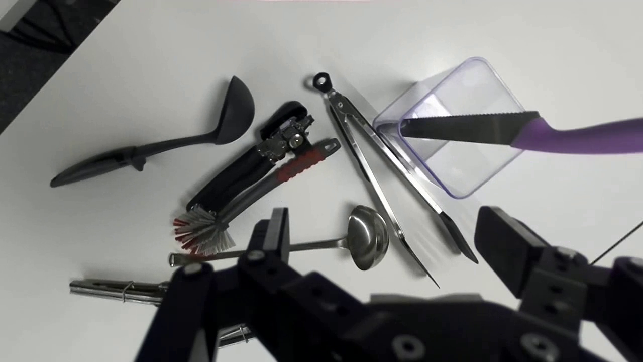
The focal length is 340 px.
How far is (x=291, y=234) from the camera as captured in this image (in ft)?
1.693

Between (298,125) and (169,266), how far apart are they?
0.949 ft

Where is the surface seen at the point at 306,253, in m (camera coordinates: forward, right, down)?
(0.522, -0.015, 0.110)

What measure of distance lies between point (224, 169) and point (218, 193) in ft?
0.131

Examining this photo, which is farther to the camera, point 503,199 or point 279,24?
point 503,199

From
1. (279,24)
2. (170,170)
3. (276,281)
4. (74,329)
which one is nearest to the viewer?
(276,281)

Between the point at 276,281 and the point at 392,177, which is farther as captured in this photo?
the point at 392,177

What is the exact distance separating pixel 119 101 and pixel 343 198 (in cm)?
34.4

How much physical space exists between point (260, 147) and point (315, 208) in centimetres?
12.4

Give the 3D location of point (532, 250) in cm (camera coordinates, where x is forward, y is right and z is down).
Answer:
(11.9, 7.5, 2.4)

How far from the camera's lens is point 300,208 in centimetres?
50.9

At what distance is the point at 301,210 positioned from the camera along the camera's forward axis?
510 mm

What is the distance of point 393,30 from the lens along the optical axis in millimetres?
469

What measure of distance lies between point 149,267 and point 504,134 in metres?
0.504

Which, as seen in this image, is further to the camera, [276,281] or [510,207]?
[510,207]

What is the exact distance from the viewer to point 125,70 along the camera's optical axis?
47.1 cm

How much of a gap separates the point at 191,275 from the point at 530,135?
0.318 metres

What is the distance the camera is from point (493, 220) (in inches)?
5.76

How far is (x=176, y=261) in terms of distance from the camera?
0.515 metres

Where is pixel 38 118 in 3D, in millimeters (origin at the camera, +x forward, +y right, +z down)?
(479, -386, -86)

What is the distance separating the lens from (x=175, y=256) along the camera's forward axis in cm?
51.5

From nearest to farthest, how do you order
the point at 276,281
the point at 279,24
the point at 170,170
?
the point at 276,281
the point at 279,24
the point at 170,170

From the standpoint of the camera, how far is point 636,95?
49.0 cm
